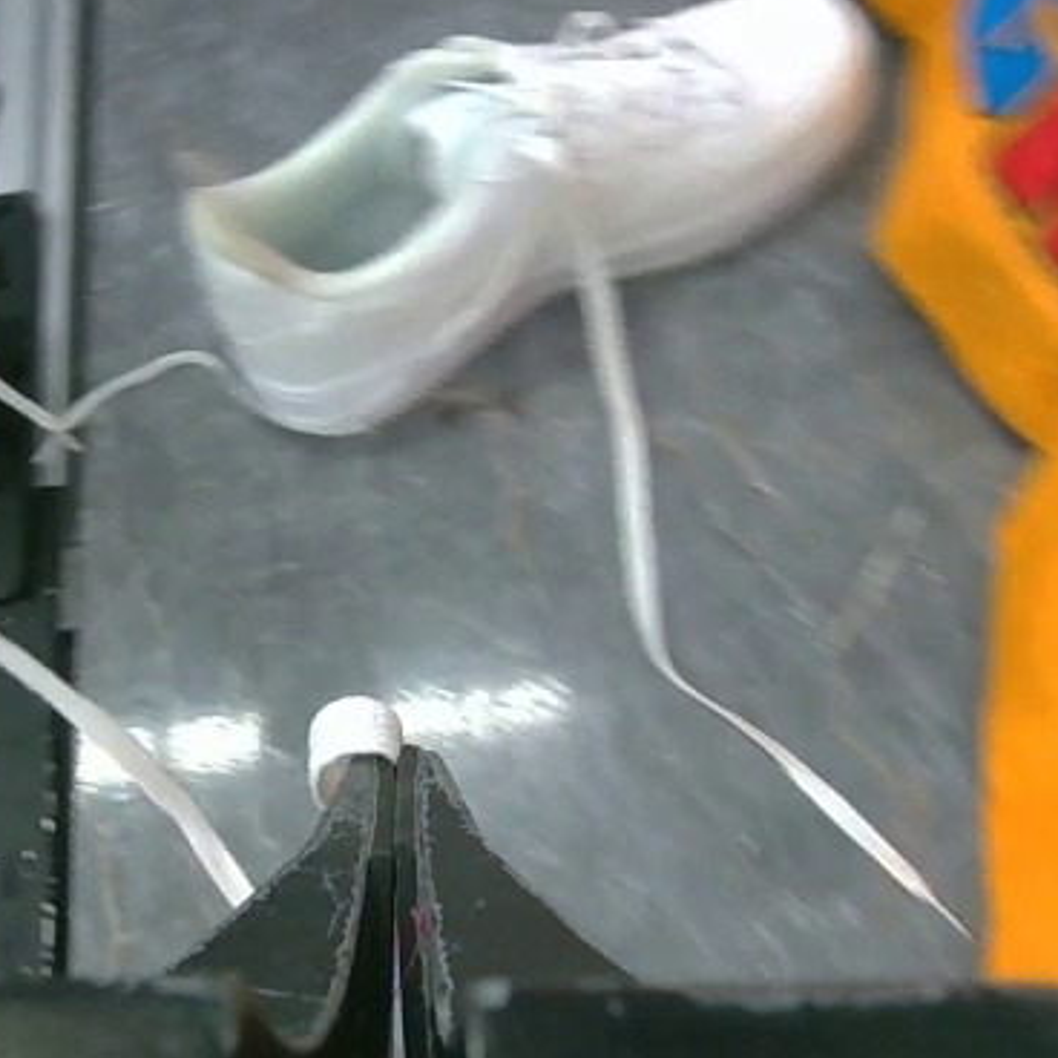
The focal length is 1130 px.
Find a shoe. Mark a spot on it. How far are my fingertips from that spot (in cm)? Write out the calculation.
Where the fingertips would meet: pixel (400, 781), depth ≈ 14.9 cm
Shoe: pixel (654, 145), depth ≈ 40.0 cm
Ahead = object depth − fingertip depth = 40.0 − 14.9 = 25.1 cm
Right of the fingertips ≈ 8.8 cm
Down from the fingertips ≈ -19.2 cm
Distance = √(ahead² + right² + down²) = √(25.1² + 8.8² + (-19.2)²) = 32.8 cm
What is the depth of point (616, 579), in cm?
43.3
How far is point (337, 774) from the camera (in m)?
0.14
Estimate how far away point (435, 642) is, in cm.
43.6
